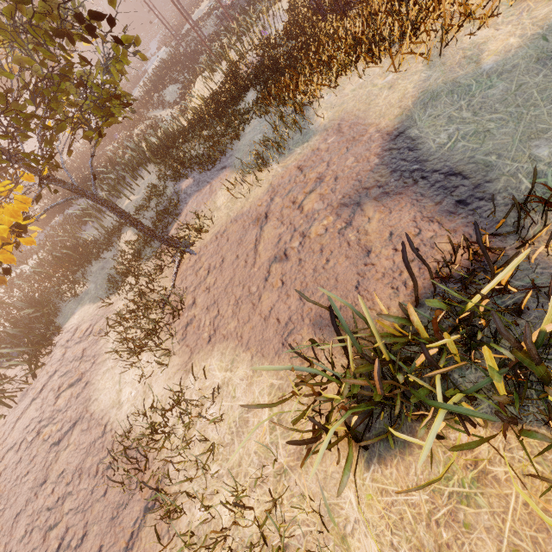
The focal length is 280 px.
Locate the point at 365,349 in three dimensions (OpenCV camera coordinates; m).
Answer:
(1.09, 0.90, 3.37)

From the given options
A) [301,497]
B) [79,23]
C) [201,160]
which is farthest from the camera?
[201,160]

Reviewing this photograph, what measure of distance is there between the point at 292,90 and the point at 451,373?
7.65 meters

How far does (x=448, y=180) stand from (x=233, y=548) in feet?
17.2

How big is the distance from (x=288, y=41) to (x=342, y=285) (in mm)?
14388

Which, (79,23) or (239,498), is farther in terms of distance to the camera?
(79,23)

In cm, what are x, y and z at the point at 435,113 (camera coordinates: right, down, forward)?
(247, -252, 427)

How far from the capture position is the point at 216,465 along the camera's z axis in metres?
3.84

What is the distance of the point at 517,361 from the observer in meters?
2.17

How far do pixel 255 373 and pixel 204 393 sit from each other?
1082mm

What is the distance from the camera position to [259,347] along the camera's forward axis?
4.39 m

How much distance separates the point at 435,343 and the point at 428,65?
502cm

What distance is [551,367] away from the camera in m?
2.34

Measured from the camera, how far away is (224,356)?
15.6ft

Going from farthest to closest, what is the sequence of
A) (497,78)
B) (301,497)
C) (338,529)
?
(497,78) > (301,497) > (338,529)

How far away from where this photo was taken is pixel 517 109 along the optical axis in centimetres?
351

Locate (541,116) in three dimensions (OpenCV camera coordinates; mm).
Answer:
(3161, -1896, 3289)

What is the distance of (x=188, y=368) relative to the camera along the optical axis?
202 inches

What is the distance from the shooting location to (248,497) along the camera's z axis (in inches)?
133

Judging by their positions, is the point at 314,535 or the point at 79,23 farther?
the point at 79,23

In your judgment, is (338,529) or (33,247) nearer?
(338,529)

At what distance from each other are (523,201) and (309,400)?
3.35 m

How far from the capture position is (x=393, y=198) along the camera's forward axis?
406cm
